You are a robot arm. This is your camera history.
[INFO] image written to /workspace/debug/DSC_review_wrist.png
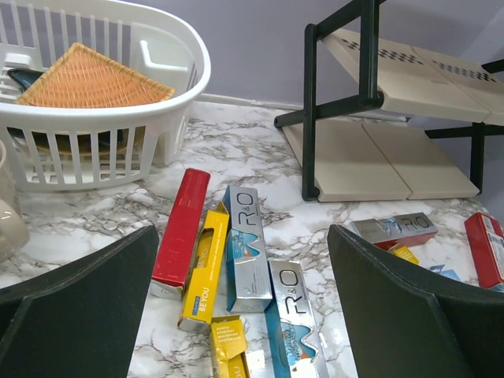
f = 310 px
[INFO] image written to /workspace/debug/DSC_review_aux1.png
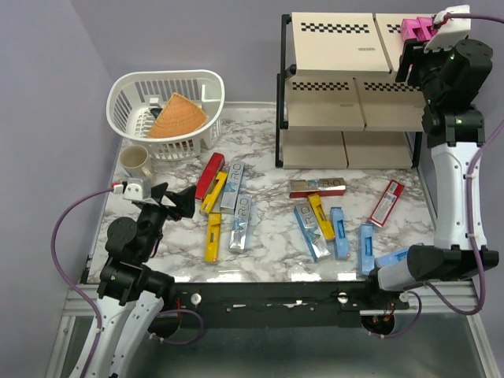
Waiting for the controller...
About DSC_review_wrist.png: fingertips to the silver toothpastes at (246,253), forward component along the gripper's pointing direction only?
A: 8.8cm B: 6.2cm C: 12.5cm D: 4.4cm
C: 12.5cm
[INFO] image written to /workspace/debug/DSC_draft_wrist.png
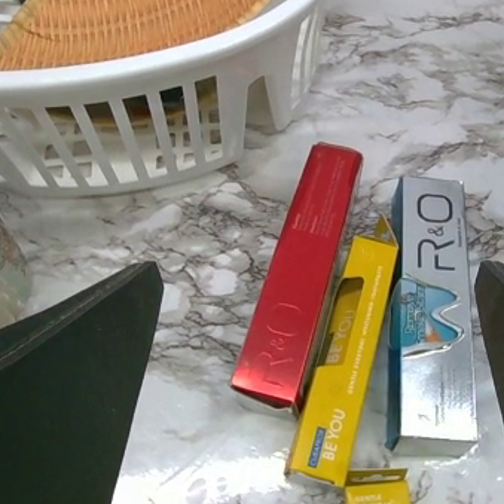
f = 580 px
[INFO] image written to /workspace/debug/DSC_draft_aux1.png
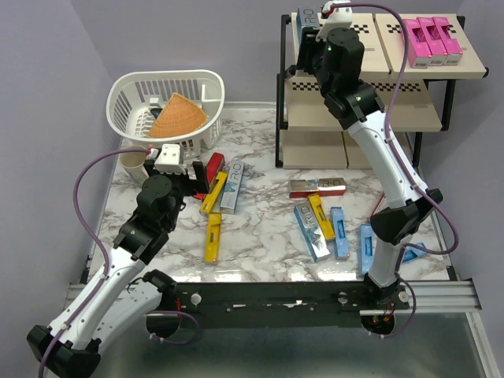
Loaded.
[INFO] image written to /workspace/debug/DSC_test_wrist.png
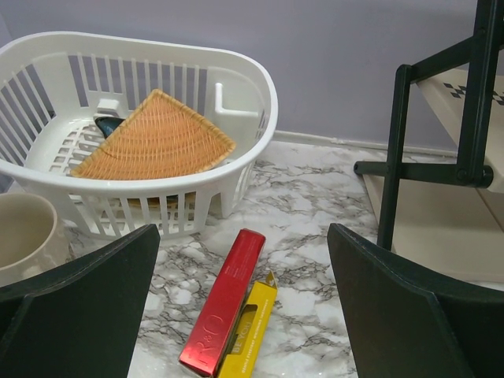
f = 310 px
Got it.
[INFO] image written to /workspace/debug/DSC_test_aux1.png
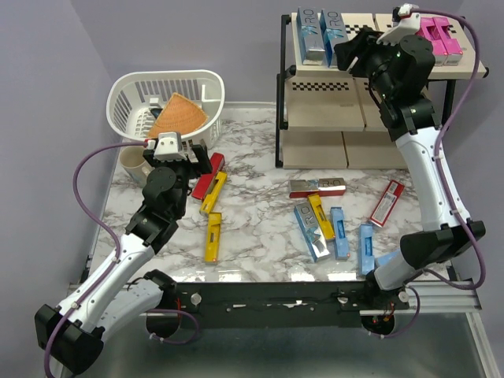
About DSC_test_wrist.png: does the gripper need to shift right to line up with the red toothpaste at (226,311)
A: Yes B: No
B: No
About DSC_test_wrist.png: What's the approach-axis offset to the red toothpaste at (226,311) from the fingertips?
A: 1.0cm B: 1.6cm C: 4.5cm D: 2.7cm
C: 4.5cm
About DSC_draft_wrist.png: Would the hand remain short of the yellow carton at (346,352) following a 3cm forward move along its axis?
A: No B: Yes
B: Yes
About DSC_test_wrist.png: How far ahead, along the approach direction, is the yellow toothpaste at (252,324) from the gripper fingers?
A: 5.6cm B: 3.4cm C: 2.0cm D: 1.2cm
B: 3.4cm
